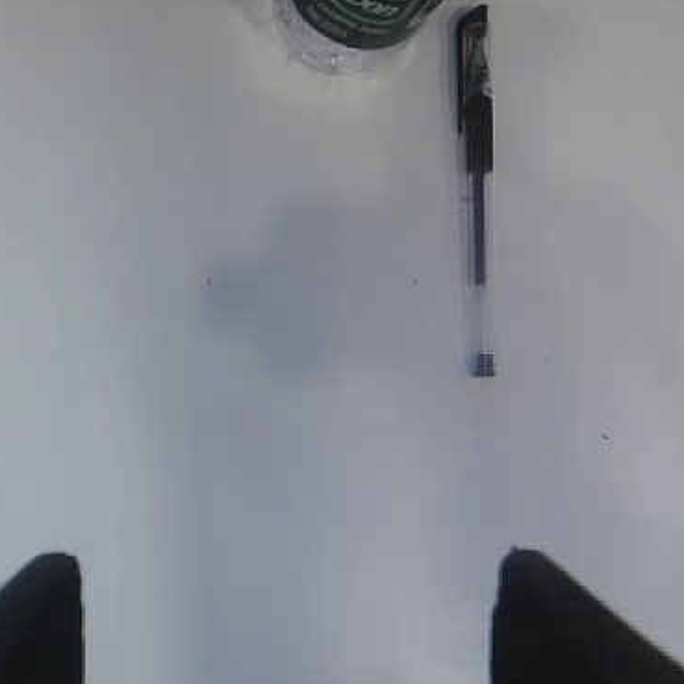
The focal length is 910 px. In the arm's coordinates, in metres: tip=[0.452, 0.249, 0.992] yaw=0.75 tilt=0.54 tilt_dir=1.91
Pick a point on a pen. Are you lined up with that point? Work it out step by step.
Pen: at (475, 186)
Where the gripper would land: (141, 535)
Offset right in the image ≈ 0.131 m
Offset up in the image ≈ 0.140 m
Image right, in the arm's axes = (cos(yaw), sin(yaw)) = (cos(0.75), sin(0.75)) = (0.732, 0.682)
Image up, in the arm's axes = (-sin(yaw), cos(yaw)) = (-0.682, 0.732)
Move = offset right · image right + offset up · image up = 0.131 · (0.732, 0.682) + 0.140 · (-0.682, 0.732) = (0.000, 0.192) m
Target = tip + move = (0.452, 0.249) + (0.000, 0.192) = (0.452, 0.441) m
Distance to move = √(0.000² + 0.192²) = 0.192 m
Lined up (within 0.02 m)? 0.192 ≥ 0.02, so no
